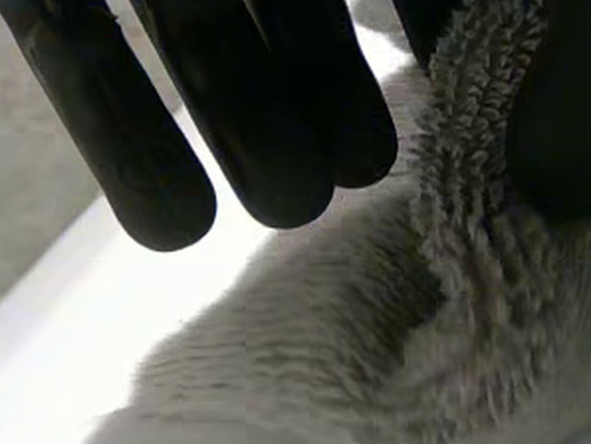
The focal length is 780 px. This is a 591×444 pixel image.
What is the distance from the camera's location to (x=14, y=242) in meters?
0.561

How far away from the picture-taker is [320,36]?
0.138 meters

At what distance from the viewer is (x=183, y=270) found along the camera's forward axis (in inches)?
11.99

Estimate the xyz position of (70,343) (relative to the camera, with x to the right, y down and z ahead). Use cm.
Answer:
(-9.3, 5.1, 33.4)

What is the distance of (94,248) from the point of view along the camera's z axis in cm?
44.9

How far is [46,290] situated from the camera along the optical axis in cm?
45.8

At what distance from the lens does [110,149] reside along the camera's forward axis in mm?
123

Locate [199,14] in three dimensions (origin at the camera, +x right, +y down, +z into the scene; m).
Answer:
(-0.015, -0.033, 0.127)

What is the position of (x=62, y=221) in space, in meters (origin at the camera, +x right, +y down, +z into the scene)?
(-0.166, 0.000, 0.579)

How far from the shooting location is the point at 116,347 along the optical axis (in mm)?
287

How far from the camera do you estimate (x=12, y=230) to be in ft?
1.842

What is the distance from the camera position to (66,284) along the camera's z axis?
0.430 m
